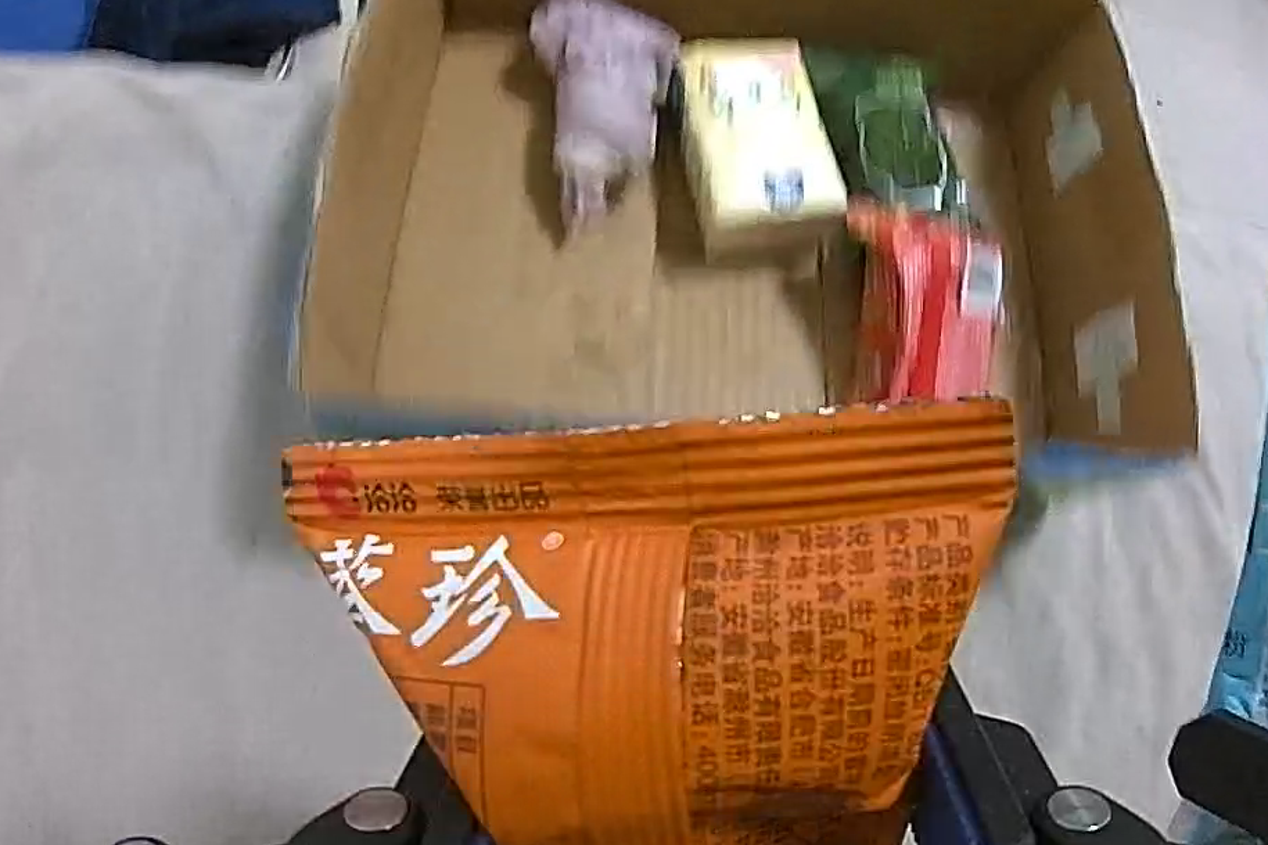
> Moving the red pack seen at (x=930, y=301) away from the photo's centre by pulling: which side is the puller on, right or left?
Right.
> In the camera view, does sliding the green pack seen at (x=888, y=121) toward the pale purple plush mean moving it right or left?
Left.
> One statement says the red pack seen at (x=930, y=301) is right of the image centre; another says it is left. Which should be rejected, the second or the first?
The second.
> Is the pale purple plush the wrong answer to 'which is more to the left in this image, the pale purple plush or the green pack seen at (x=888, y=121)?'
No.
